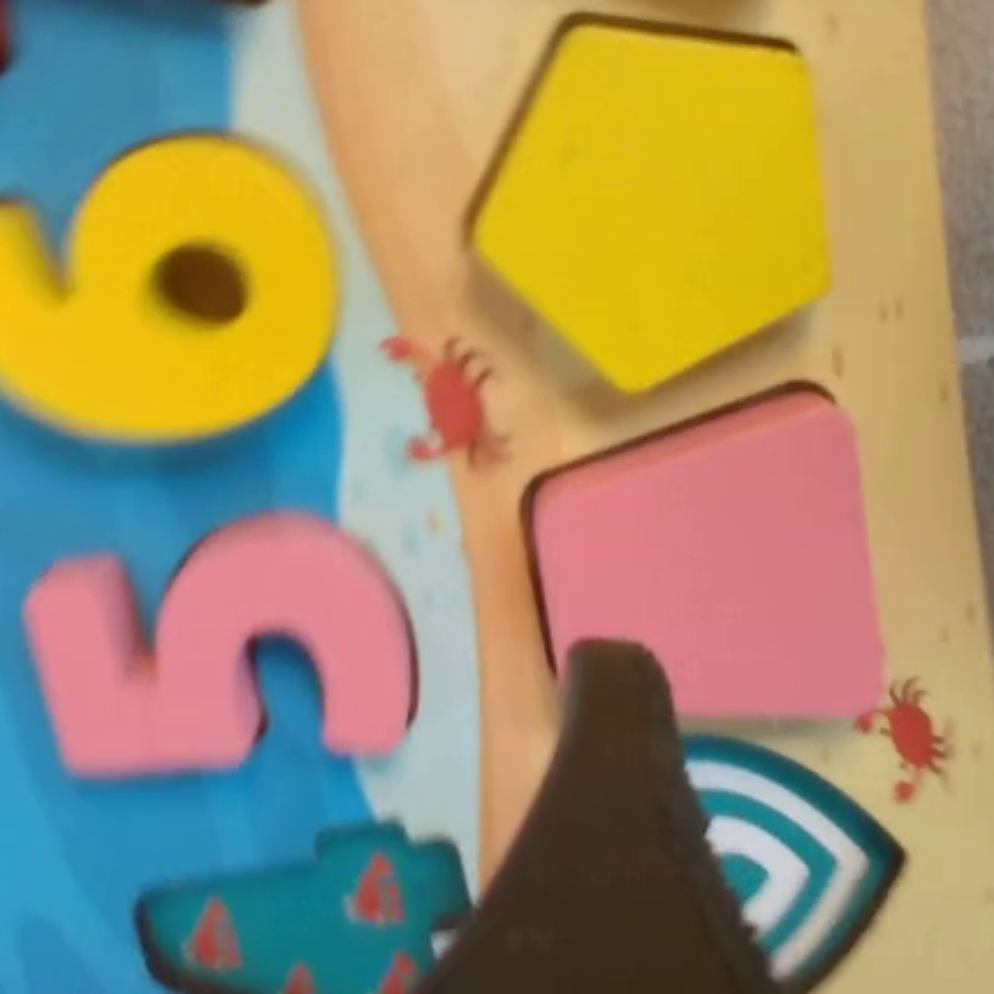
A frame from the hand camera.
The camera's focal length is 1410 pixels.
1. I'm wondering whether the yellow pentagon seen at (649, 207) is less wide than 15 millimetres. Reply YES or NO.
NO
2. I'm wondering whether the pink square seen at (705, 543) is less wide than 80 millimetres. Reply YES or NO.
YES
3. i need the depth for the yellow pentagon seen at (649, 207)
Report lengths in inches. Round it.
5
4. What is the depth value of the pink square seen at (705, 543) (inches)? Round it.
6
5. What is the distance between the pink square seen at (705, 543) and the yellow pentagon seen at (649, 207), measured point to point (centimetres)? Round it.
3
